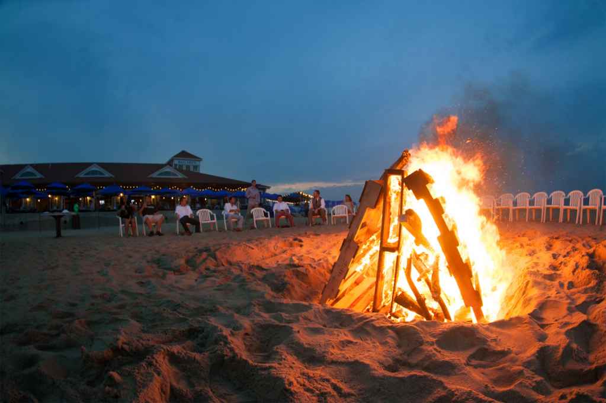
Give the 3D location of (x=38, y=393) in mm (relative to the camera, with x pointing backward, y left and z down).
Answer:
(-2029, 1512, 1094)

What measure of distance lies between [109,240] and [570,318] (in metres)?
9.17

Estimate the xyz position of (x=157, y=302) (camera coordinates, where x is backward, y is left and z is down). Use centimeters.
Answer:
(-359, 146, 102)

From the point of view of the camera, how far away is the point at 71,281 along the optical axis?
14.3 feet

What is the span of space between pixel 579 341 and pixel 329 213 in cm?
1704

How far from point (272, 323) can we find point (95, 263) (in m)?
3.93

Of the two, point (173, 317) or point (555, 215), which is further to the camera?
point (555, 215)

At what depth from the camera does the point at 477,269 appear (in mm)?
4402

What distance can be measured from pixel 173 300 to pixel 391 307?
2232mm

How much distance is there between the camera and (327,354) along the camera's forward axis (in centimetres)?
244

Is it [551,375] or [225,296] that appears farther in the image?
[225,296]

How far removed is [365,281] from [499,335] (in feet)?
4.80

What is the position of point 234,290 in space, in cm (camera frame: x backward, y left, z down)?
(-418, 81, 105)

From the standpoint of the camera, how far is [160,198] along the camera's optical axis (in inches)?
1623

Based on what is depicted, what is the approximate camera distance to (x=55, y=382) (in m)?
2.09

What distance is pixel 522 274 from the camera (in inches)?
166

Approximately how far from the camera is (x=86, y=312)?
327cm

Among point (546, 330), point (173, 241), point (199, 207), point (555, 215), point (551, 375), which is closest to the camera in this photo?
point (551, 375)

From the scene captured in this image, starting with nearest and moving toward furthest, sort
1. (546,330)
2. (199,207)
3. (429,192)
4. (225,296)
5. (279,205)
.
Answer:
(546,330), (429,192), (225,296), (279,205), (199,207)

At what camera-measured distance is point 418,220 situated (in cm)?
353

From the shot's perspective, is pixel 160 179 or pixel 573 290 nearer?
pixel 573 290

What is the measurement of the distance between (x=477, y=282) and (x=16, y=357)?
4.00 metres

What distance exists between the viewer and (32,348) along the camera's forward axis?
249cm
